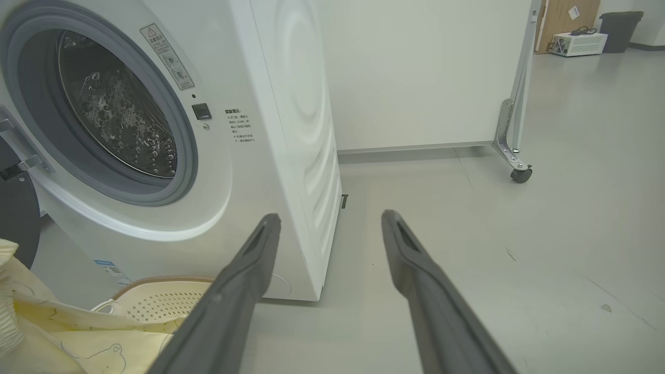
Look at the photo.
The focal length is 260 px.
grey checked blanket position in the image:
Grey checked blanket not found
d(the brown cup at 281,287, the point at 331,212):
No brown cup visible
true distance the point at 419,171 to the caster at 521,174:
32.4 cm
